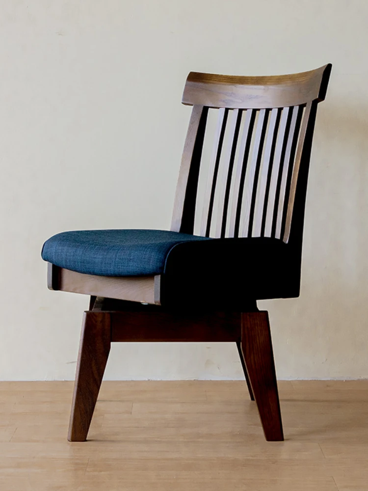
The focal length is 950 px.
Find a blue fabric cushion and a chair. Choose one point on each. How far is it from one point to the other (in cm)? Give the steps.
Blue fabric cushion: pixel (114, 251), depth ≈ 189.8 cm
Chair: pixel (221, 244), depth ≈ 191.3 cm
Gap across the image ≈ 21.5 cm
Depth gap = 191.3 - 189.8 = 1.5 cm
Total distance = √(gap across the image² + depth gap²) = √(21.5² + 1.5²) = 21.6 cm
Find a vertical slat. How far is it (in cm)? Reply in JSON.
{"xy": [296, 172], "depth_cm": 204.6}
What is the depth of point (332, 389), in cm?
246.6
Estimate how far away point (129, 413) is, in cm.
223.7
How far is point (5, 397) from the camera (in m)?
2.374
